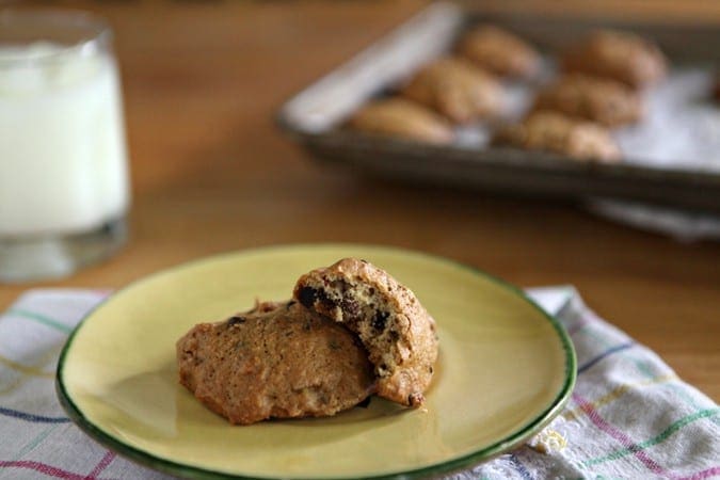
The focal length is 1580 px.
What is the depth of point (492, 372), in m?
0.551
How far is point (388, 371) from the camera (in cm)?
52.5
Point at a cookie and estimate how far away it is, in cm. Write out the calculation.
Position in the image: (275, 365)
Edges: (177, 361), (371, 367)
Span in pixels = √((371 − 177)² + (367 − 361)²) = 194 px
Real span ≈ 6.5 cm
Depth = focal length × real span ÷ span in pixels = 1580 × 6.5 ÷ 194 = 52.9 cm
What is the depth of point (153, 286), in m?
0.606
